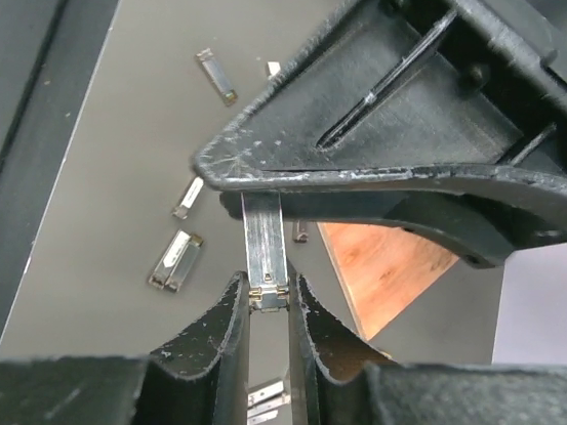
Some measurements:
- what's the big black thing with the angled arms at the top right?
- part of a gripper
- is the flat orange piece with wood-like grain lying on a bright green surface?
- No, the surface under it is grey.
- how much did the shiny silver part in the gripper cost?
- can't tell from a photo
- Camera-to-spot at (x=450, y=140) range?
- 11.2 cm from the camera.
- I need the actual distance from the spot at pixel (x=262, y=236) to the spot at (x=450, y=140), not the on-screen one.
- 6.6 cm
